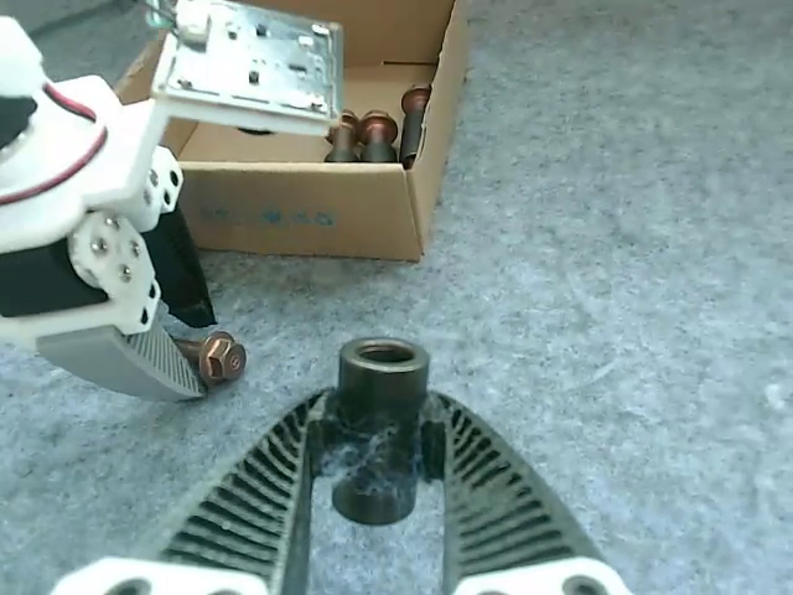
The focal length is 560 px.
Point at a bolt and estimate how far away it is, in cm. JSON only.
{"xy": [218, 356], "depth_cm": 21.0}
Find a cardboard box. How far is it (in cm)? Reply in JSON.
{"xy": [263, 195], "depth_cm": 22.5}
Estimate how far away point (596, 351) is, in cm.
20.5
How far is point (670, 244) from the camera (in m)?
0.229
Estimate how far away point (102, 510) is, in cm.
19.7
